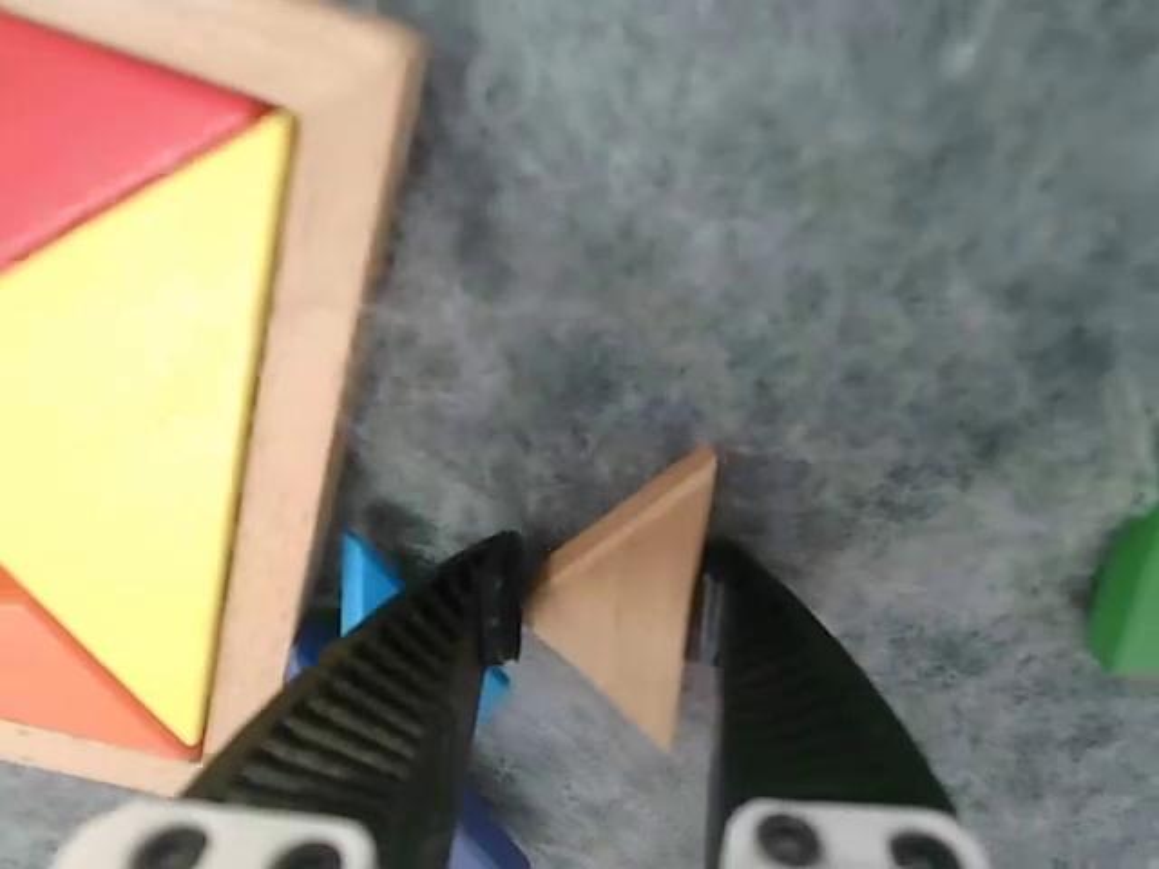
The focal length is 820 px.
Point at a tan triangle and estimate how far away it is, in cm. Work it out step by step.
Location: (609, 605)
Opposite edges: (543, 574), (691, 598)
Size in the image = √((691 − 543)² + (598 − 574)²) = 150 px
Physical size ≈ 2.1 cm
Distance = focal length × physical size ÷ size in the image = 820 × 2.1 ÷ 150 = 11.5 cm
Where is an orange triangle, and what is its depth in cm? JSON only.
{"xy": [55, 688], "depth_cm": 12.4}
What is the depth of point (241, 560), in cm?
11.1
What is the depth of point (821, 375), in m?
0.105
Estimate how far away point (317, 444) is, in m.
0.102
